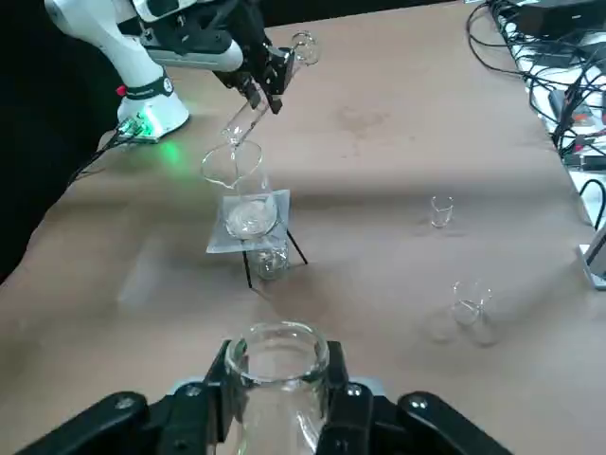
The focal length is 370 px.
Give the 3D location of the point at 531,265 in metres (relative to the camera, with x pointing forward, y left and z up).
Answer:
(0.600, -0.375, -0.061)

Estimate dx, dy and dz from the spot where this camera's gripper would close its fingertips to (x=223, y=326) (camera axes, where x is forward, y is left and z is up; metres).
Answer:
(0.472, 0.129, -0.112)

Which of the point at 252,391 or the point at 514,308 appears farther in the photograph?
the point at 514,308

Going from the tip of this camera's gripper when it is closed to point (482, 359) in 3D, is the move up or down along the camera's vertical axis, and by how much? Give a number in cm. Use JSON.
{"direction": "down", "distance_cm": 13.1}

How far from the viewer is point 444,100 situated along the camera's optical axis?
37.22 inches

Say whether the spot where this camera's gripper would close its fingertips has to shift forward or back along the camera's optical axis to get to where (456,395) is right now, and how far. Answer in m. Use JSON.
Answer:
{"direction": "forward", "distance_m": 0.338}

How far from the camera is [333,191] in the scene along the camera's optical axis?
79.8 cm

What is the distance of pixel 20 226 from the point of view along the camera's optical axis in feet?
2.828

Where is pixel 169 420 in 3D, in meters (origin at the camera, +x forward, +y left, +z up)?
(0.092, 0.034, -0.048)

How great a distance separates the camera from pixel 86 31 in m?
0.810

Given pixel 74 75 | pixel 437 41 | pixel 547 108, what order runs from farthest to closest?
1. pixel 437 41
2. pixel 74 75
3. pixel 547 108

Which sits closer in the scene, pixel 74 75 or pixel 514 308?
pixel 514 308

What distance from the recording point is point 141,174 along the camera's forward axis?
0.968 meters

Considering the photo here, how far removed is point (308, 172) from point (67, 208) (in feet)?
2.049

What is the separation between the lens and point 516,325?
0.541 m

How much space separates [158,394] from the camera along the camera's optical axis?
56.9 centimetres

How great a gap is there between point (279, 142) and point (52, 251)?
0.594 meters

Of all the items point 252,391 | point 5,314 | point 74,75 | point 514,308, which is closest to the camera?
point 252,391

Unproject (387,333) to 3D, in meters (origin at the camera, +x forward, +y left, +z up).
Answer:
(0.569, -0.130, -0.162)

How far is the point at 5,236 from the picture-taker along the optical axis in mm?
824

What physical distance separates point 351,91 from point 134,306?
80.0cm

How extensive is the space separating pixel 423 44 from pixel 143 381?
3.970 ft

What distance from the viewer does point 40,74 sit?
2.980 feet

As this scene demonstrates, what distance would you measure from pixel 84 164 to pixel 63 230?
25.2cm

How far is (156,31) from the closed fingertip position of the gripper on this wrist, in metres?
0.360

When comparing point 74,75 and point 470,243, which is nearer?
point 470,243

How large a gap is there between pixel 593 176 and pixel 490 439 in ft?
2.661
